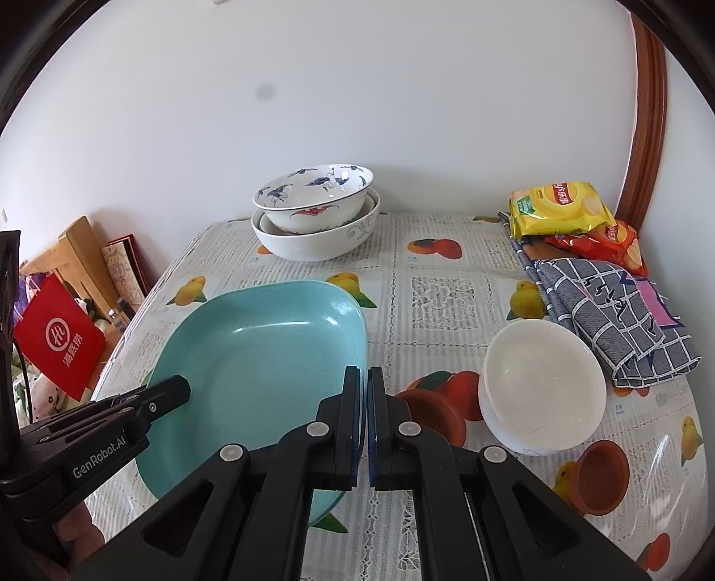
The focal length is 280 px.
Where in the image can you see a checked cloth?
(612, 313)

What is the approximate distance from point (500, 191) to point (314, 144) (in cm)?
35.7

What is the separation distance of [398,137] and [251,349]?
1.375 feet

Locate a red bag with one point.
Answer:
(58, 340)

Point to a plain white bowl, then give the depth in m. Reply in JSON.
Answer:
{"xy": [541, 389], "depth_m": 0.223}

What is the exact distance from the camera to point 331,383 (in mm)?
148

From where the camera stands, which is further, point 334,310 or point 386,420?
point 334,310

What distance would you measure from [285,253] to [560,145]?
0.538 meters

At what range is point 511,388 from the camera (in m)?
0.229

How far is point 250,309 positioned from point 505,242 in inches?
15.86

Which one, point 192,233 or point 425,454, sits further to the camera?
point 192,233

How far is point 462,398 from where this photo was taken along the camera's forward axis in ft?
0.776

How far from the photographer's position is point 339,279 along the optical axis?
35.1 centimetres

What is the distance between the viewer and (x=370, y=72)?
331 mm

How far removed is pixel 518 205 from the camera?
14.79 inches

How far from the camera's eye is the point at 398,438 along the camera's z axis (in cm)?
7.3

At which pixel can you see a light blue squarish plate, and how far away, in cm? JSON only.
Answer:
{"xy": [259, 353], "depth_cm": 17.0}

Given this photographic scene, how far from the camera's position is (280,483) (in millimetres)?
53

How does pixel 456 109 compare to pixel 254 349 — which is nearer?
pixel 254 349

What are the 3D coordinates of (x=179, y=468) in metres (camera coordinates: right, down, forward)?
(-0.110, 0.098, 0.117)

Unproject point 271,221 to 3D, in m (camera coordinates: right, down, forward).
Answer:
(-0.131, -0.119, 0.367)
